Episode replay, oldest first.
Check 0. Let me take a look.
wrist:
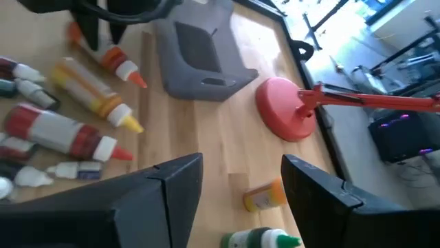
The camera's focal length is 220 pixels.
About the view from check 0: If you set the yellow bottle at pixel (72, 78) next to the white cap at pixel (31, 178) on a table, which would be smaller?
The white cap.
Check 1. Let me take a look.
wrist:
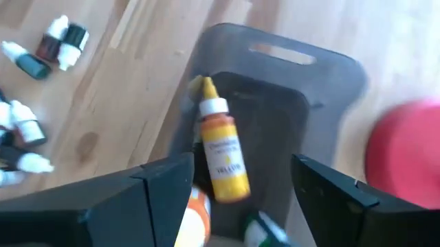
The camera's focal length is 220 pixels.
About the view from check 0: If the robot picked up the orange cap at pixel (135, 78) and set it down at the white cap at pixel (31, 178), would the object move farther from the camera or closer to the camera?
Closer.
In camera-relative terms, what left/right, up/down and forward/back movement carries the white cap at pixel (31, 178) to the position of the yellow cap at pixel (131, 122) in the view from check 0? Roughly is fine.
Right: 64 millimeters, then up: 52 millimeters, then forward: 72 millimeters.
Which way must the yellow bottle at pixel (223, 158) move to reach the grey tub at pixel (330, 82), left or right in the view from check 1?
Right.
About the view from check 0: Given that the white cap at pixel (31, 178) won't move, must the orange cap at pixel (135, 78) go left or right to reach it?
Left.
